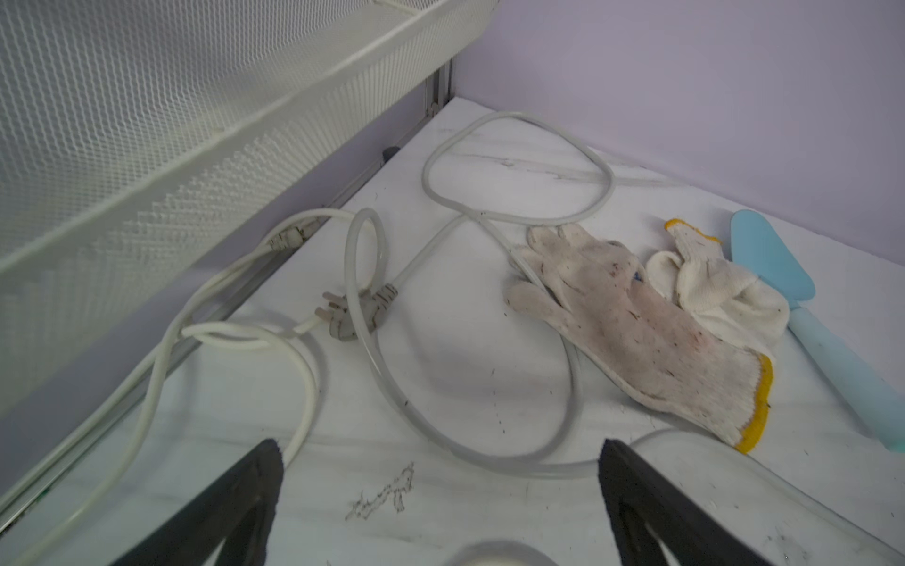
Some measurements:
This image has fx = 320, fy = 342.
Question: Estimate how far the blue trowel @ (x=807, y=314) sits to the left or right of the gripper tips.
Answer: 12.0 in right

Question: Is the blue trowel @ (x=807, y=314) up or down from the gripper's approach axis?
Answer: down

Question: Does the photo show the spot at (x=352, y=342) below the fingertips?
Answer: no

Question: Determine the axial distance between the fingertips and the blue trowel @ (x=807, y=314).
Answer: around 6.3 in

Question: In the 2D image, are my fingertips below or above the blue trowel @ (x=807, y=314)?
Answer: below

